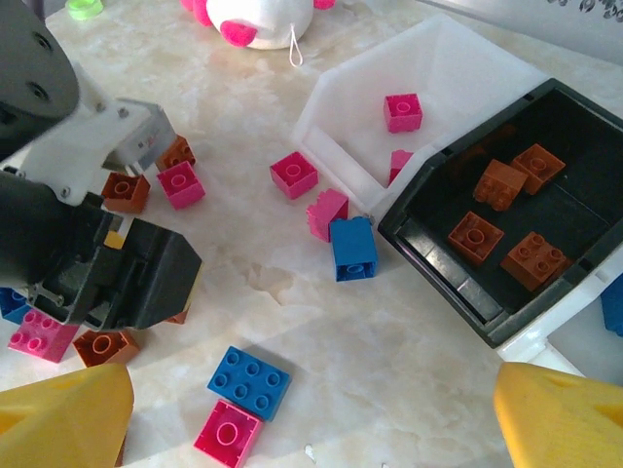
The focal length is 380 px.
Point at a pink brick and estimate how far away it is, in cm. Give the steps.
Position in the image: (329, 209)
Endpoints: (311, 233), (342, 194)
Size in pixels = √((342 − 311)² + (233 − 194)²) = 50 px
Real size ≈ 4.3 cm
Distance = focal length × real size ÷ size in pixels = 380 × 4.3 ÷ 50 = 32.7 cm
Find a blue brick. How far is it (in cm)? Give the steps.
Position in the image: (249, 382)
Endpoints: (217, 367), (281, 399)
Size in pixels = √((281 − 217)² + (399 − 367)²) = 72 px
Real size ≈ 5.0 cm
Distance = focal length × real size ÷ size in pixels = 380 × 5.0 ÷ 72 = 26.4 cm
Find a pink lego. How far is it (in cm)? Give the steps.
Position in the image: (42, 336)
Endpoints: (19, 327), (67, 346)
Size in pixels = √((67 − 19)² + (346 − 327)²) = 52 px
Real size ≈ 3.7 cm
Distance = focal length × real size ÷ size in pixels = 380 × 3.7 ÷ 52 = 27.0 cm
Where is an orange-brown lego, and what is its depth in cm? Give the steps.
Position in the image: (474, 238)
Endpoints: (457, 225), (492, 251)
Size in pixels = √((492 − 457)² + (251 − 225)²) = 44 px
Real size ≈ 3.2 cm
Distance = focal length × real size ÷ size in pixels = 380 × 3.2 ÷ 44 = 27.6 cm
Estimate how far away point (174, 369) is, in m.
0.285
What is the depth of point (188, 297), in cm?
24.9
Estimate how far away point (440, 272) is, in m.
0.274
